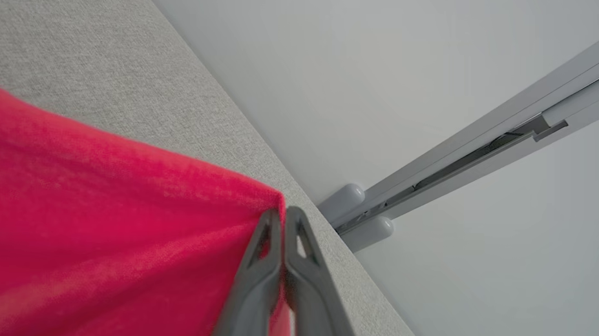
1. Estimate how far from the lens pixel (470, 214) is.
Maybe 0.459 m.
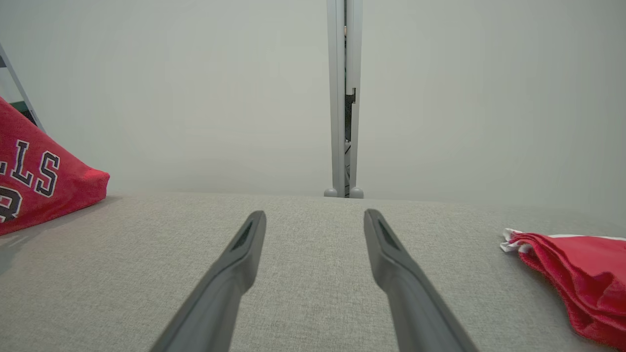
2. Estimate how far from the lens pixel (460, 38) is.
Maybe 0.499 m.
